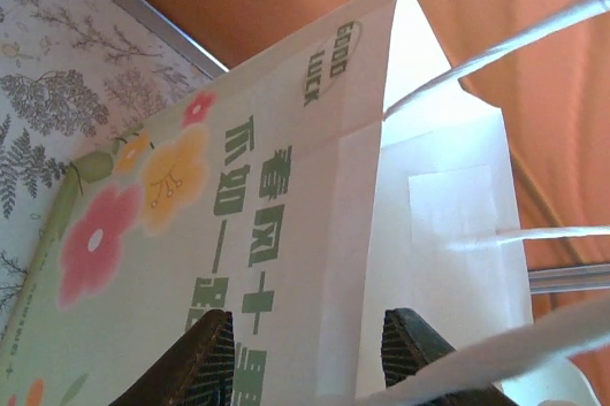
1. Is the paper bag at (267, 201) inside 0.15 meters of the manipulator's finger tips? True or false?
true
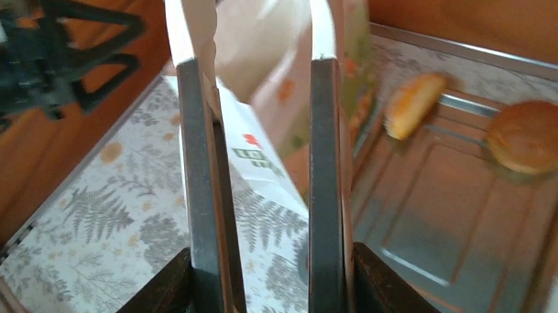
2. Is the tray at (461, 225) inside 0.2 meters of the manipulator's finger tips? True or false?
false
